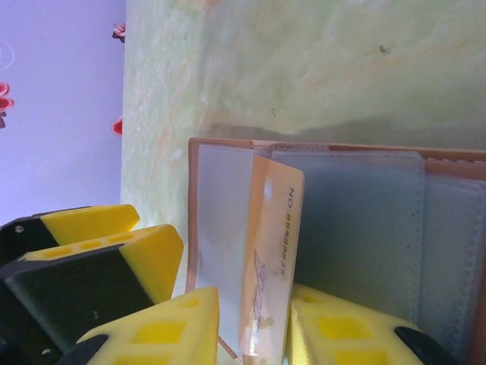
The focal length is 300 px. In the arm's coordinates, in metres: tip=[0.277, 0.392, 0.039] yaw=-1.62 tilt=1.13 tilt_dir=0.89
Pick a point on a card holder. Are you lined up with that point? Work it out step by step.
Card holder: pixel (360, 251)
Spot straight below the gripper: (257, 297)
Error right in the picture ~ 0.025 m
Error up in the picture ~ 0.015 m
Picture right, in the arm's axes = (cos(yaw), sin(yaw)) = (cos(-1.62), sin(-1.62)) = (-0.049, -0.999)
Picture up, in the arm's axes = (-sin(yaw), cos(yaw)) = (0.999, -0.049)
Move = error right * picture right + error up * picture up = 0.025 * (-0.049, -0.999) + 0.015 * (0.999, -0.049) = (0.014, -0.026) m
Target = tip + move = (0.277, 0.392) + (0.014, -0.026) = (0.291, 0.366) m
Distance to move = sqrt(0.014**2 + (-0.026)**2) = 0.030 m
Lined up (within 0.02 m)? 0.030 >= 0.02, so no
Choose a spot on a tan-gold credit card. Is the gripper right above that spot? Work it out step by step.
Tan-gold credit card: pixel (277, 184)
Spot straight below the gripper: (257, 297)
Error right in the picture ~ 0.017 m
Error up in the picture ~ 0.034 m
Picture right, in the arm's axes = (cos(yaw), sin(yaw)) = (cos(-1.62), sin(-1.62)) = (-0.049, -0.999)
Picture up, in the arm's axes = (-sin(yaw), cos(yaw)) = (0.999, -0.049)
Move = error right * picture right + error up * picture up = 0.017 * (-0.049, -0.999) + 0.034 * (0.999, -0.049) = (0.033, -0.019) m
Target = tip + move = (0.277, 0.392) + (0.033, -0.019) = (0.310, 0.373) m
Distance to move = sqrt(0.033**2 + (-0.019)**2) = 0.038 m
Lined up (within 0.02 m)? 0.038 >= 0.02, so no
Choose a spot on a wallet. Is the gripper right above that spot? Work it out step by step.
Wallet: pixel (382, 230)
Spot straight below the gripper: (257, 297)
Error right in the picture ~ 0.033 m
Error up in the picture ~ 0.021 m
Picture right, in the arm's axes = (cos(yaw), sin(yaw)) = (cos(-1.62), sin(-1.62)) = (-0.049, -0.999)
Picture up, in the arm's axes = (-sin(yaw), cos(yaw)) = (0.999, -0.049)
Move = error right * picture right + error up * picture up = 0.033 * (-0.049, -0.999) + 0.021 * (0.999, -0.049) = (0.019, -0.034) m
Target = tip + move = (0.277, 0.392) + (0.019, -0.034) = (0.296, 0.358) m
Distance to move = sqrt(0.019**2 + (-0.034)**2) = 0.039 m
Lined up (within 0.02 m)? 0.039 >= 0.02, so no
